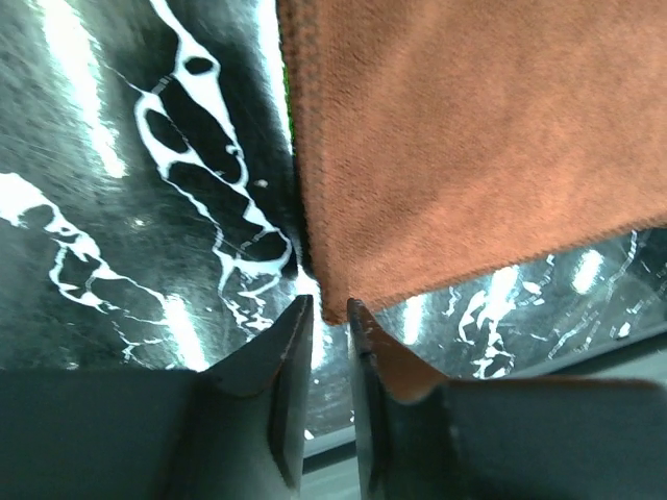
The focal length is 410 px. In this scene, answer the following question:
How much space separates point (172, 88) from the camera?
104mm

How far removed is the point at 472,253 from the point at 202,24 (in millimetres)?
132

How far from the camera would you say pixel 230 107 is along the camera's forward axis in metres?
0.111

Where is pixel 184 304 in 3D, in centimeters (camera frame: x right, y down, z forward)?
(-5.4, 1.8, 14.6)

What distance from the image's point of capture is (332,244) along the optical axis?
0.483ft

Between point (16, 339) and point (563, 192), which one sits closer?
point (16, 339)

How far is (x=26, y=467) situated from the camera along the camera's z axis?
2.9cm

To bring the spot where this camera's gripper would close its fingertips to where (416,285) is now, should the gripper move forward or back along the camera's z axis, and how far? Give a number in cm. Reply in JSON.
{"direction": "forward", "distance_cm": 2.7}

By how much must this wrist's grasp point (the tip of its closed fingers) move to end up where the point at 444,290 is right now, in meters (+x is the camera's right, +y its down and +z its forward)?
(0.053, -0.002, 0.039)

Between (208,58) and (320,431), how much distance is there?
198mm

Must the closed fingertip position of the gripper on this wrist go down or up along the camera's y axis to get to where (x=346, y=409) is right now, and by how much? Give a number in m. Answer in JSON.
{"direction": "down", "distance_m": 0.067}

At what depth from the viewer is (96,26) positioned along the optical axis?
0.300ft

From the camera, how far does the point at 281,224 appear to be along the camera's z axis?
0.139m

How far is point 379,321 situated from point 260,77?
0.118m

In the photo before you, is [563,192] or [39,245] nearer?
[39,245]

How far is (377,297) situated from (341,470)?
0.156 meters

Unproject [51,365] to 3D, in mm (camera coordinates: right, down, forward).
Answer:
(-101, 40, 143)

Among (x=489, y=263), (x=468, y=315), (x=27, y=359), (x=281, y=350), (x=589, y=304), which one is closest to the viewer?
(x=281, y=350)

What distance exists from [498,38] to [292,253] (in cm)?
9.5

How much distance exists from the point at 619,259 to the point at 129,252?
241mm

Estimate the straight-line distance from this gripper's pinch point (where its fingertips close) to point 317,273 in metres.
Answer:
0.014

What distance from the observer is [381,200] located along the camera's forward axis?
0.142 meters

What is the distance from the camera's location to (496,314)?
21.5cm

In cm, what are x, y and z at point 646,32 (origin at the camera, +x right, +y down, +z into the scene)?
(10.4, -7.4, 13.5)

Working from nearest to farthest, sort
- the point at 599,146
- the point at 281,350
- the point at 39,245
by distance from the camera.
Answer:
1. the point at 281,350
2. the point at 39,245
3. the point at 599,146

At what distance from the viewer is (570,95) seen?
14.1 cm
